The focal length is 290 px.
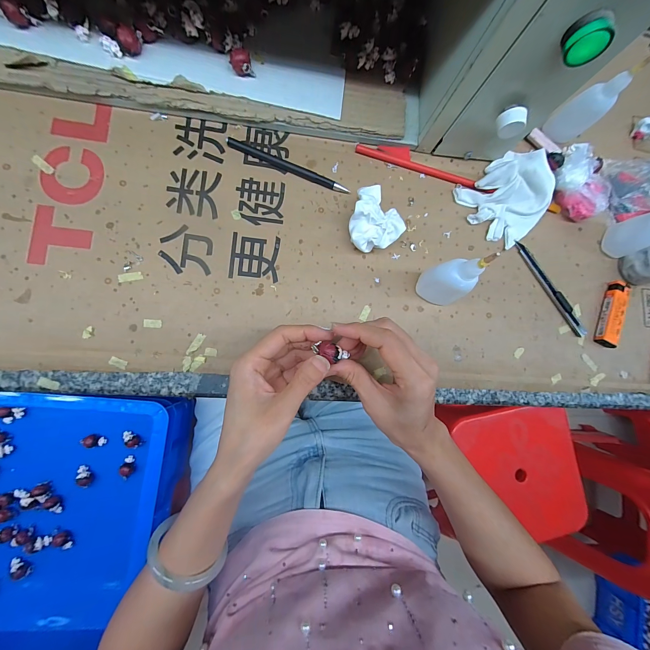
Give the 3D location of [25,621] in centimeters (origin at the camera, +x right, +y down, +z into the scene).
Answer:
(-48.6, 48.1, 47.6)

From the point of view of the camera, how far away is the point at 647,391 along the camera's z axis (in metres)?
0.36

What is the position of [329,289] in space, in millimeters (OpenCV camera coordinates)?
(5, -38, 312)

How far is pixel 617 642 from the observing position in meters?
0.22

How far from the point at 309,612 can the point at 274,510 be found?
12.2cm

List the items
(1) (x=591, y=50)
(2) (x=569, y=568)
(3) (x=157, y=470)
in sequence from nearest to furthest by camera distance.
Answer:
(1) (x=591, y=50) → (3) (x=157, y=470) → (2) (x=569, y=568)

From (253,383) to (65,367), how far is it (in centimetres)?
18.7

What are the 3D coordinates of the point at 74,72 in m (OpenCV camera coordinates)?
(-0.241, -0.243, 0.282)

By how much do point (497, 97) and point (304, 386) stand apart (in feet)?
1.06

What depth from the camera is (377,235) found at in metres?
0.30

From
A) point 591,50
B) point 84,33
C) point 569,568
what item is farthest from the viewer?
point 569,568

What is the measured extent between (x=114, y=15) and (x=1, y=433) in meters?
0.60

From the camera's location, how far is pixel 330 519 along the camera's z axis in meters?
0.31

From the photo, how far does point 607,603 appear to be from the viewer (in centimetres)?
113.4

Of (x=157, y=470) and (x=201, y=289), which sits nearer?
(x=201, y=289)

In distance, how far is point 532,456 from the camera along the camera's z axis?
62.2 centimetres

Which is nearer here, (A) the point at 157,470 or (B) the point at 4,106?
(B) the point at 4,106

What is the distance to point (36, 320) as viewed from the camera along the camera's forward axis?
266 mm

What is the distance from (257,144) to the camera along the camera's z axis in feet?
1.04

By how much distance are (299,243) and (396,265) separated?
11.0 cm

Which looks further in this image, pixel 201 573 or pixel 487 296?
pixel 487 296

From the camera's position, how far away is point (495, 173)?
1.103 ft

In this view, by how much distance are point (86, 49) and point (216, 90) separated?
0.12 m
